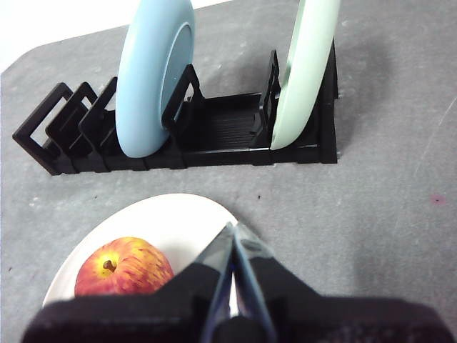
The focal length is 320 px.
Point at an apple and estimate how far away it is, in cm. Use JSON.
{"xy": [122, 269], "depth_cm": 24.3}
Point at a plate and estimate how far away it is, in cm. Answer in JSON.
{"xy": [182, 221], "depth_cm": 33.2}
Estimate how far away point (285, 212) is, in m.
0.313
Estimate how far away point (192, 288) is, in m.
0.081
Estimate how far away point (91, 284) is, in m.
0.244
